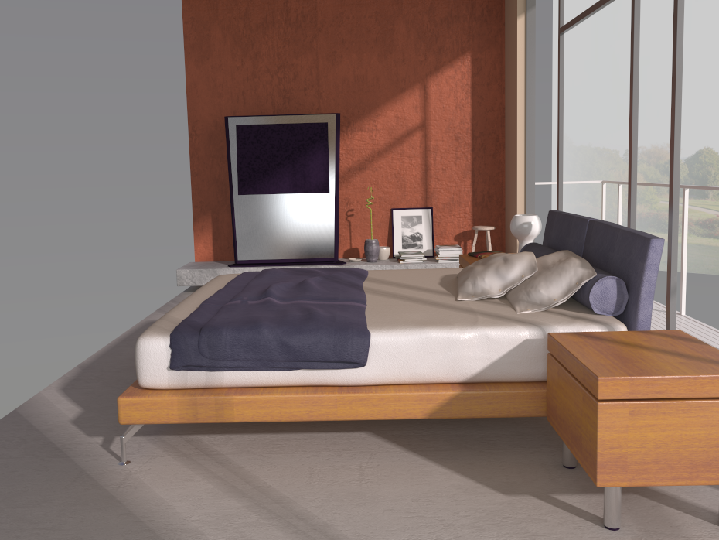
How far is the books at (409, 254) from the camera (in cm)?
733.8
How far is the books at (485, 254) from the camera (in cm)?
534.0
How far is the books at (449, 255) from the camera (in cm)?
730.4
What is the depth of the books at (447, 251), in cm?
730.0
